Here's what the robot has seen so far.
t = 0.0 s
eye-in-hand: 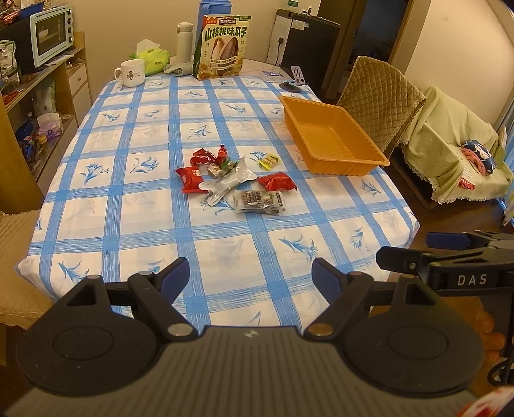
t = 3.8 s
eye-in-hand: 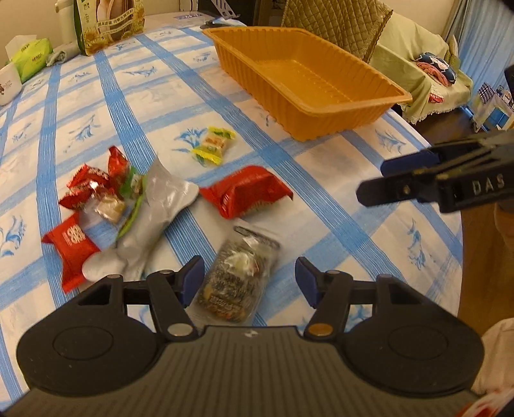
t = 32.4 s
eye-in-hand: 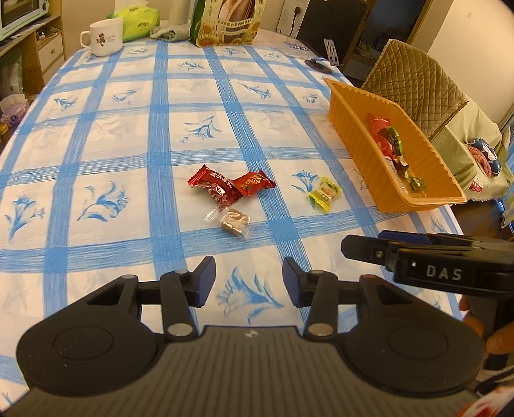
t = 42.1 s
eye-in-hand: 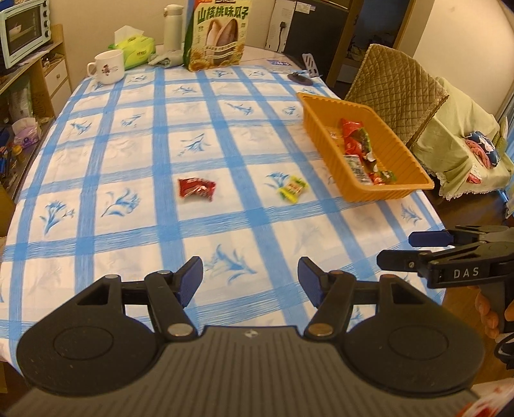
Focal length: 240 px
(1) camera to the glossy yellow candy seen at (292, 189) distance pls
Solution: Around 35.5cm
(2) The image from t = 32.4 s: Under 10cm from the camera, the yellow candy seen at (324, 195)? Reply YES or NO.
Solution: NO
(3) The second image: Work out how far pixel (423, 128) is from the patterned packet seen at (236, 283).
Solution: Around 234.3cm
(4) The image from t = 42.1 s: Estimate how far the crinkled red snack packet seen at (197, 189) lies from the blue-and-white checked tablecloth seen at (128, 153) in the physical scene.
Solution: Around 15.2cm
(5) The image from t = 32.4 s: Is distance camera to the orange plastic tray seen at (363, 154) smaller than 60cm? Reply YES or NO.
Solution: YES
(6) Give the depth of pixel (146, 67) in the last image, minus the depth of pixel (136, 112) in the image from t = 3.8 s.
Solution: 32.9cm
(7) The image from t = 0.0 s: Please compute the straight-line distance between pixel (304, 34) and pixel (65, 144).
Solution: Around 142.7cm
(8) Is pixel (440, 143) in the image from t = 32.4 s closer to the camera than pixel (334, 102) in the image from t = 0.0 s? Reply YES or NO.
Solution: YES
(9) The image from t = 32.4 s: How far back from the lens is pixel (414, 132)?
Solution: Around 39.1cm
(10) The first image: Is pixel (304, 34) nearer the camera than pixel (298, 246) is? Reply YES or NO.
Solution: NO
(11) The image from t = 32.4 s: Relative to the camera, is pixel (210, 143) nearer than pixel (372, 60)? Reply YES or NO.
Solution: YES
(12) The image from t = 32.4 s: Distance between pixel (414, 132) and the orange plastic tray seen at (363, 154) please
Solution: Around 20.1cm
